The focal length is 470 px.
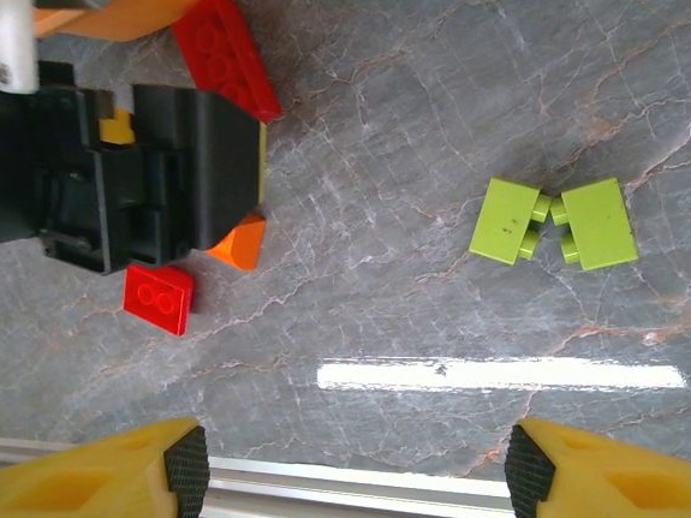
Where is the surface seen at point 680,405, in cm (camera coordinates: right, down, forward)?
(14.5, 6.3, 19.8)

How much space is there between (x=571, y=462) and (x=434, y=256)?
16.6 cm

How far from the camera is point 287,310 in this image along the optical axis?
0.28 metres

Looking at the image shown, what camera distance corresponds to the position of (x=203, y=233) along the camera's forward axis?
0.588ft

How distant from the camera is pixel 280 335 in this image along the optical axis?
11.07 inches

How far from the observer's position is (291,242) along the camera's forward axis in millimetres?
266

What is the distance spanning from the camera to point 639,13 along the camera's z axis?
180 mm

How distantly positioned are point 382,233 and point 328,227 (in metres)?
0.03

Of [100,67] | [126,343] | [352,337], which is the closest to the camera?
[352,337]

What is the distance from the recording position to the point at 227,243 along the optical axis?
250 mm

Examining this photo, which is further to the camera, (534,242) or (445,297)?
(445,297)

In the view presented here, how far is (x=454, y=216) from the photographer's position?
0.23 m

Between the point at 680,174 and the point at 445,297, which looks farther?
the point at 445,297

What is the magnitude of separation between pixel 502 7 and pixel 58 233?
196 mm

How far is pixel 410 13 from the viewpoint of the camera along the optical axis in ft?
0.71

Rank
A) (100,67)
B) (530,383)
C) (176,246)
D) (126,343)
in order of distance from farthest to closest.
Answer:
(126,343) > (100,67) > (530,383) > (176,246)

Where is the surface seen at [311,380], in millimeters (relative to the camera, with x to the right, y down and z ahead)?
(-20, 72, 278)

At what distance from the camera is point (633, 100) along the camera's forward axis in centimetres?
18.6

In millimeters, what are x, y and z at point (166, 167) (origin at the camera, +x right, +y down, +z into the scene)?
(-61, -31, 161)

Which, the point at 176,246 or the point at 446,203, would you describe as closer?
the point at 176,246

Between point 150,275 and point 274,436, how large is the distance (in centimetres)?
12.7

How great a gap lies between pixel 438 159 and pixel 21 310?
36.5 centimetres

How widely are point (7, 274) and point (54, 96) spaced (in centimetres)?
31.4
